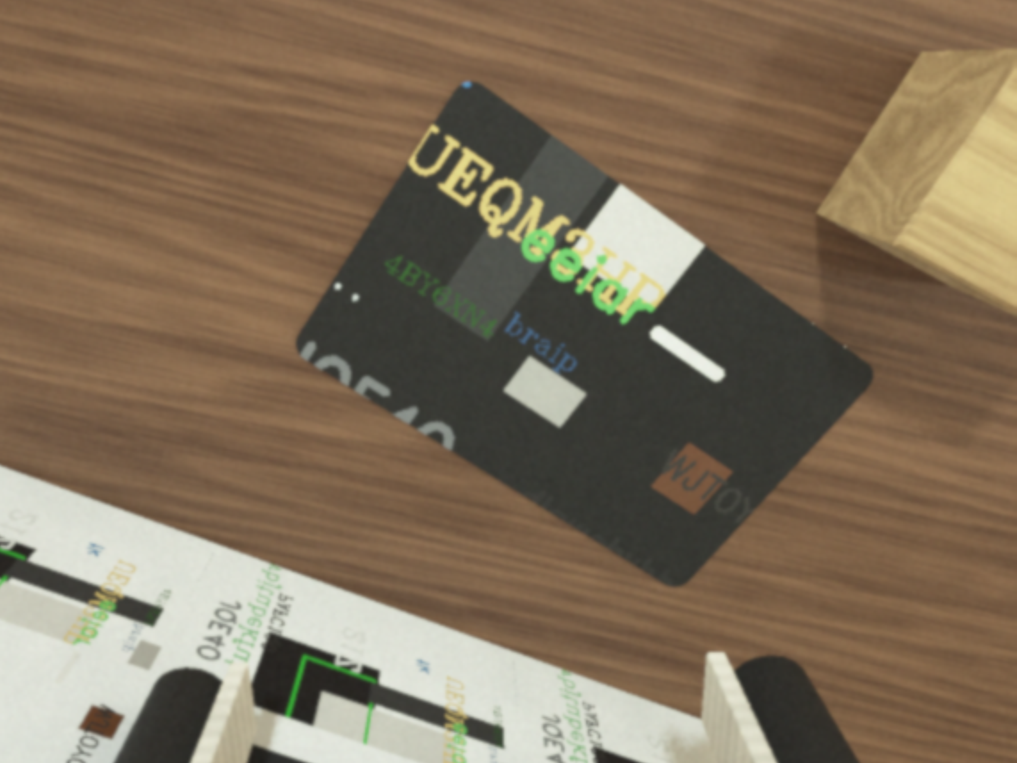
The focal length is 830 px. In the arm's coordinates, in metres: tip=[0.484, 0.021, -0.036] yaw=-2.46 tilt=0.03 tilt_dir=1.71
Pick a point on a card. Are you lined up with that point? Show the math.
Card: at (576, 343)
Where the gripper would land: (475, 517)
Error right in the image ≈ 0.018 m
Error up in the image ≈ 0.035 m
Image right, in the arm's axes = (cos(yaw), sin(yaw)) = (cos(-2.46), sin(-2.46)) = (-0.777, -0.630)
Image up, in the arm's axes = (-sin(yaw), cos(yaw)) = (0.630, -0.777)
Move = error right × image right + error up × image up = 0.018 × (-0.777, -0.630) + 0.035 × (0.630, -0.777) = (0.008, -0.039) m
New position = tip + move = (0.484, 0.021) + (0.008, -0.039) = (0.492, -0.018) m
Length of the move = √(0.008² + (-0.039)²) = 0.040 m
Lined up (within 0.02 m)? 0.040 ≥ 0.02, so no
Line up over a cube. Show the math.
Cube: at (943, 173)
Where the gripper would land: (475, 517)
Error right in the image ≈ 0.061 m
Error up in the image ≈ 0.064 m
Image right, in the arm's axes = (cos(yaw), sin(yaw)) = (cos(-2.46), sin(-2.46)) = (-0.777, -0.630)
Image up, in the arm's axes = (-sin(yaw), cos(yaw)) = (0.630, -0.777)
Move = error right × image right + error up × image up = 0.061 × (-0.777, -0.630) + 0.064 × (0.630, -0.777) = (-0.007, -0.088) m
New position = tip + move = (0.484, 0.021) + (-0.007, -0.088) = (0.477, -0.067) m
Length of the move = √((-0.007)² + (-0.088)²) = 0.088 m
Lined up to begin with (within 0.02 m)? 0.088 ≥ 0.02, so no
